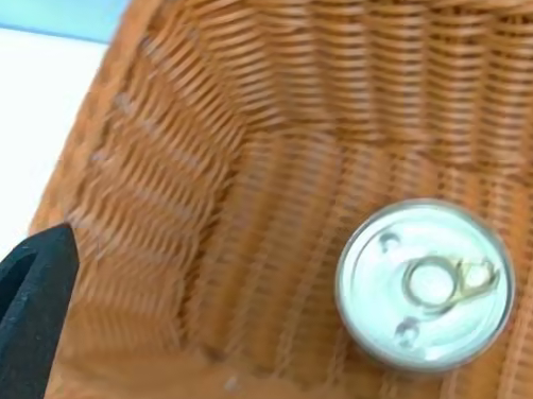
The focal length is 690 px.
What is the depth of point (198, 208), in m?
0.319
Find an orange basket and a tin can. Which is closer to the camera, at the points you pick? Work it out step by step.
Orange basket: pixel (322, 88), depth ≈ 31.4 cm
Tin can: pixel (425, 266), depth ≈ 26.8 cm
Compare the depths: 26.8 < 31.4
Closer to the camera: tin can
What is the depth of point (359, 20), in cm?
28.1
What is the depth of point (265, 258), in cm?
31.6
